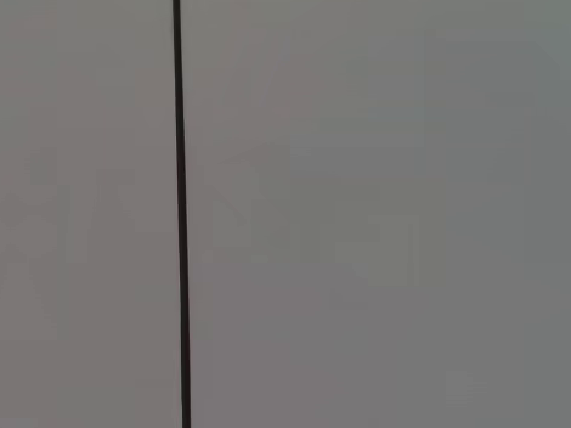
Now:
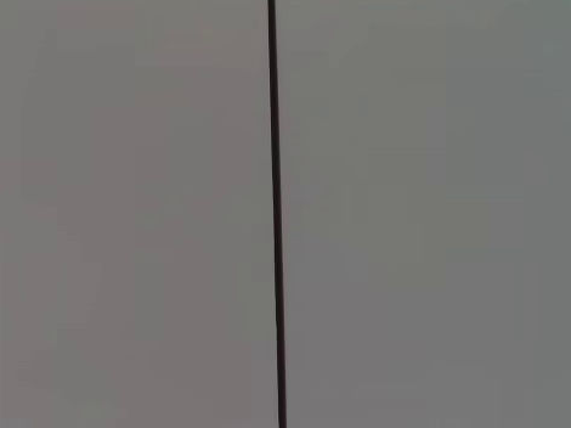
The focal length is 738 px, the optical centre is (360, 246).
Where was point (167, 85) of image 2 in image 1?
[68, 156]
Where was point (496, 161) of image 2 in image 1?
[406, 231]
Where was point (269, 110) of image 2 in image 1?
[175, 180]
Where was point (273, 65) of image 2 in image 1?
[180, 135]
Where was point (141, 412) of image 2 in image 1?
out of view
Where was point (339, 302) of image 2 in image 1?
[248, 376]
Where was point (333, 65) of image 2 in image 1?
[241, 136]
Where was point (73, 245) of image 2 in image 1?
out of view
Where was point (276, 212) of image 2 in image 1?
[182, 284]
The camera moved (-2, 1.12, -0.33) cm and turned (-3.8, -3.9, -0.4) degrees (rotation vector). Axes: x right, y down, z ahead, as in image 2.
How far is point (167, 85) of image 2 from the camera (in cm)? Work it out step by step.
In image 1: (68, 156)
Lens distortion: small
Without the rotation = (68, 156) rotated by (3.8, 3.9, 0.4) degrees = (123, 107)
Disparity in x = 123 - 167 = -44 px
Pixels from centre = 123 - 360 = -237 px
Depth = (focal length * move right - pixels from centre * move ahead) / disparity = (738 * (-2) - (-237) * (-0.33)) / (-44) = (-1476 - 78.21) / (-44) = -1554.21 / (-44) = 35.3 cm
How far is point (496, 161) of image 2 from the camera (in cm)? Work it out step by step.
In image 1: (406, 231)
Lens distortion: small
Without the rotation = (406, 231) rotated by (3.8, 3.9, 0.4) degrees = (457, 182)
Disparity in x = 457 - 496 = -39 px
Pixels from centre = 457 - 360 = 97 px
Depth = (focal length * move right - pixels from centre * move ahead) / disparity = (738 * (-2) - 97 * (-0.33)) / (-39) = (-1476 - (-32.01)) / (-39) = -1443.99 / (-39) = 37.0 cm
